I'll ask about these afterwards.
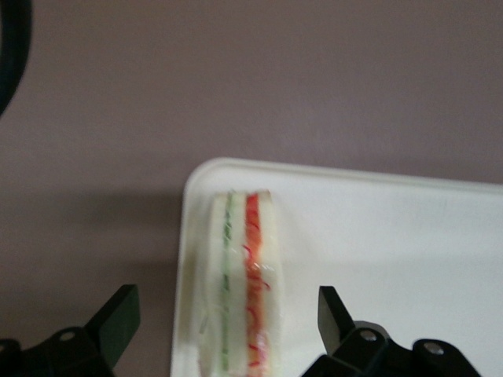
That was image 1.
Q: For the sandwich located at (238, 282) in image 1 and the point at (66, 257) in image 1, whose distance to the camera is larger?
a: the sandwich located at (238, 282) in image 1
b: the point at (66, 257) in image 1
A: b
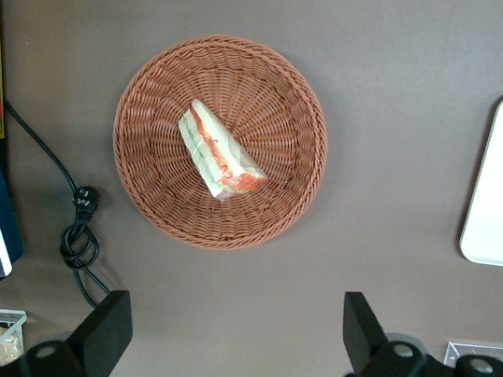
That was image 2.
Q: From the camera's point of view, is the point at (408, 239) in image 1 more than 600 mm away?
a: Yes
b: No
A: b
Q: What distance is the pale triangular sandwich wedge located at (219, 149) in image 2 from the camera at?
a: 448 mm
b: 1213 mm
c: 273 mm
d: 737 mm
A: a
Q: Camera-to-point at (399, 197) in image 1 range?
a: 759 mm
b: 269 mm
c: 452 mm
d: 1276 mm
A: b
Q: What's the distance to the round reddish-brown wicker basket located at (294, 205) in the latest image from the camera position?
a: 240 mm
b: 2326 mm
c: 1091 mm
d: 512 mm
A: d
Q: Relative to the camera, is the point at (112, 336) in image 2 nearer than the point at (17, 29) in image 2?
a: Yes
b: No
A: a
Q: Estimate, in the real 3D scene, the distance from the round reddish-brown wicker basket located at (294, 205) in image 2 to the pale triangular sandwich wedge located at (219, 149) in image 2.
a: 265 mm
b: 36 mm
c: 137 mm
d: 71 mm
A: c
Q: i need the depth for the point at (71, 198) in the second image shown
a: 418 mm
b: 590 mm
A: b
